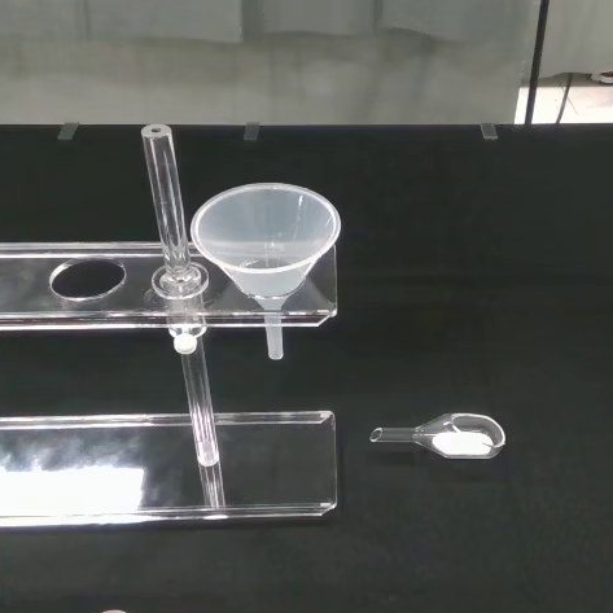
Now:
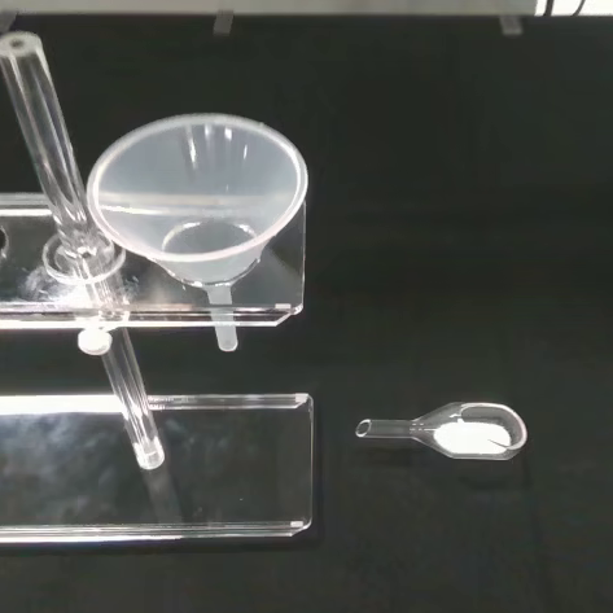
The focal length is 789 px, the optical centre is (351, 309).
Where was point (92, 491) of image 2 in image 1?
[163, 483]
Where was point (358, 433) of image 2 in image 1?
[371, 439]
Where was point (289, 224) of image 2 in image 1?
[326, 255]
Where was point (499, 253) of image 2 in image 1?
[482, 306]
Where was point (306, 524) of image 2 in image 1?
[333, 504]
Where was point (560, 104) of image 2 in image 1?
[531, 193]
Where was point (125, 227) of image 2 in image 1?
[214, 256]
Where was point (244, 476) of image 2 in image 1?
[282, 471]
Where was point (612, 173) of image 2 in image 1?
[573, 245]
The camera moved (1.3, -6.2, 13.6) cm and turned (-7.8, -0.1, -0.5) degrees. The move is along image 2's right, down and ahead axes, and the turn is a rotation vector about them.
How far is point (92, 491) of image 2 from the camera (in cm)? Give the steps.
In image 1: (163, 483)
Lens distortion: small
Corrected for the turn = (163, 483) rotated by (7.8, 0.1, 0.5) degrees = (167, 371)
Parallax in y = 371 - 491 = -120 px
Pixels from centre = 371 - 309 = 62 px
Depth = (focal length × move down - pixels from centre × move ahead) / parallax = (789 × (-6.2) - 62 × 13.6) / (-120) = (-4891.8 - 843.2) / (-120) = -5735 / (-120) = 47.8 cm
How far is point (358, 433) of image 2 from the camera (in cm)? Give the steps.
In image 1: (371, 439)
Lens distortion: small
Corrected for the turn = (371, 439) rotated by (7.8, 0.1, 0.5) degrees = (371, 331)
Parallax in y = 331 - 433 = -102 px
Pixels from centre = 331 - 309 = 22 px
Depth = (focal length × move down - pixels from centre × move ahead) / parallax = (789 × (-6.2) - 22 × 13.6) / (-102) = (-4891.8 - 299.2) / (-102) = -5191 / (-102) = 50.9 cm
